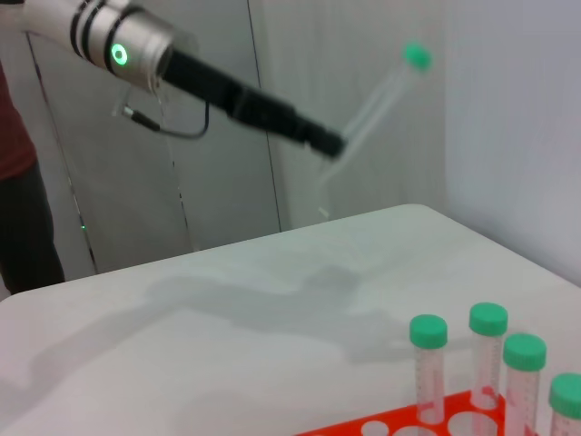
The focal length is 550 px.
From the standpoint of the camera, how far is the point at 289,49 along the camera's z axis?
1.47 m

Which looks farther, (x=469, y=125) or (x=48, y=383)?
(x=469, y=125)

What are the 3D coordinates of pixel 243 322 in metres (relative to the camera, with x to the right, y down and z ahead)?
(-0.059, 0.114, 0.615)

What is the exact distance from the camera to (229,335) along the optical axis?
23.28 inches

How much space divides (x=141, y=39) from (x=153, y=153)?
141.3 centimetres

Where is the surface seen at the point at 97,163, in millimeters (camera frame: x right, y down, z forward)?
(-632, -180, 1758)

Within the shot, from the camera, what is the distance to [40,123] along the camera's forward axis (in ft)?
5.46

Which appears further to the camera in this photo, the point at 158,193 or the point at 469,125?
the point at 158,193

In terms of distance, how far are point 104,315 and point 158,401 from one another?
194 mm

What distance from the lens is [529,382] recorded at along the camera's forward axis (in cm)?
35.9

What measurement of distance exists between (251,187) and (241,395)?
1473 millimetres

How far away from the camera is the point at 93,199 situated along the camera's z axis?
1.79 m

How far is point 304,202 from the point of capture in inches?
66.17

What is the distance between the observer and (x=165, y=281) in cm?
72.8

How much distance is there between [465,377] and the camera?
49.6cm

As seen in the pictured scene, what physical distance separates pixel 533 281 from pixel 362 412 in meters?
0.30

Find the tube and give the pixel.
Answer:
(377, 104)

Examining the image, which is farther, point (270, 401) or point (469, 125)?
point (469, 125)
